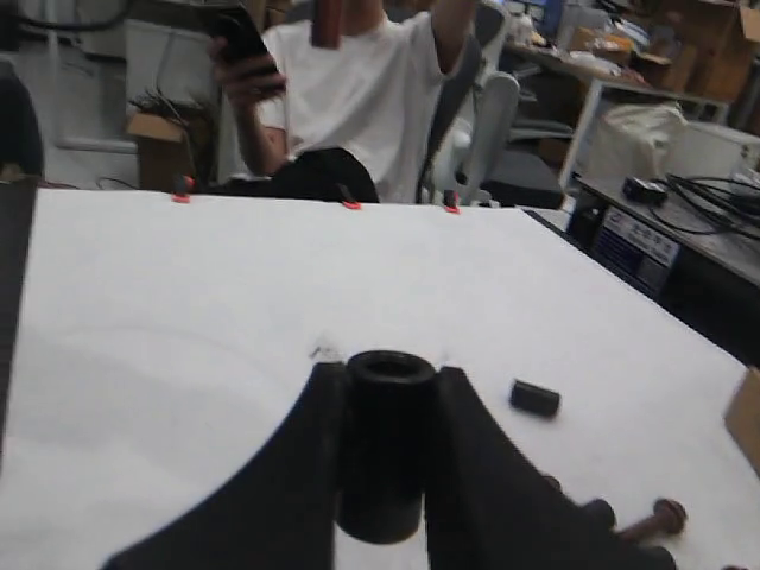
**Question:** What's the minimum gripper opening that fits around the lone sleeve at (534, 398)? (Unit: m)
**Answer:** 0.021 m

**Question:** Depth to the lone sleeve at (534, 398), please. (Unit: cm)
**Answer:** 41.7 cm

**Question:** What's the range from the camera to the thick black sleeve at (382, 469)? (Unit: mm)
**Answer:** 105 mm

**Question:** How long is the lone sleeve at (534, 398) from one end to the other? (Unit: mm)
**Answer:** 37 mm

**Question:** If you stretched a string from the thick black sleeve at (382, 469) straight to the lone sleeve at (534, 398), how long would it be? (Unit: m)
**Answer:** 0.335 m

